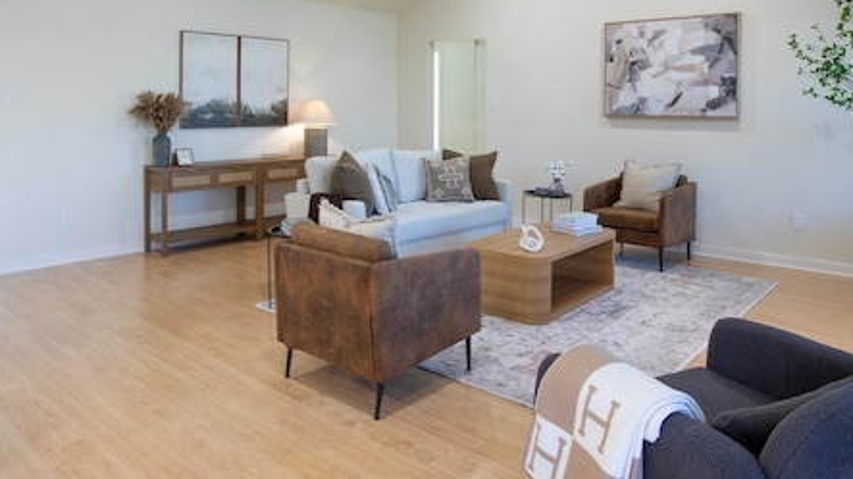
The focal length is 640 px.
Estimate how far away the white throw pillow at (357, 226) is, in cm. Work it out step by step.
Edge pixels: (318, 206), (395, 238)
True size ≈ 40.9 cm
Apparent size = √((395 - 318)² + (238 - 206)²) = 83 px
Depth = focal length × true size / apparent size = 640 × 40.9 / 83 = 315.4 cm
